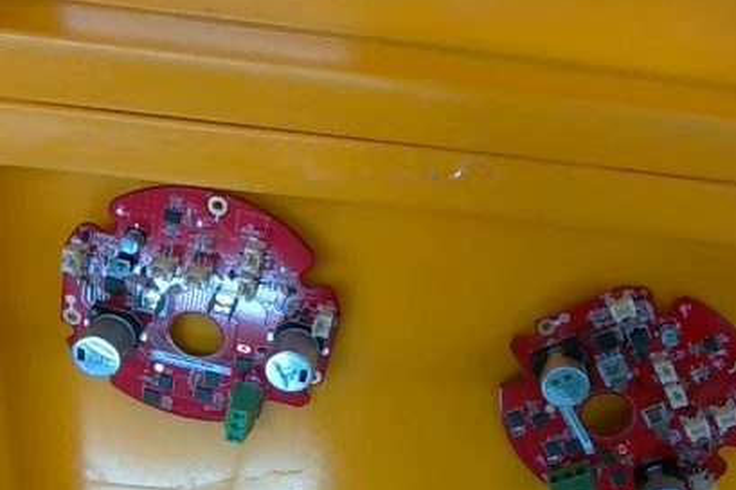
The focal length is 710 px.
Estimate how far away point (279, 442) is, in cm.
26.7
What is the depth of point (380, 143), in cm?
16.5
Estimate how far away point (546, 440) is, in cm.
26.5
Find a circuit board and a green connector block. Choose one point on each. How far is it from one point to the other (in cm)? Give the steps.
Circuit board: at (682, 386), depth ~ 24.7 cm
Green connector block: at (243, 406), depth ~ 24.5 cm
Gap in the image plane ~ 15.3 cm
Depth gap = 24.7 - 24.5 = 0.2 cm
Distance = sqrt(gap in the image plane**2 + depth gap**2) = sqrt(15.3**2 + 0.2**2) = 15.3 cm
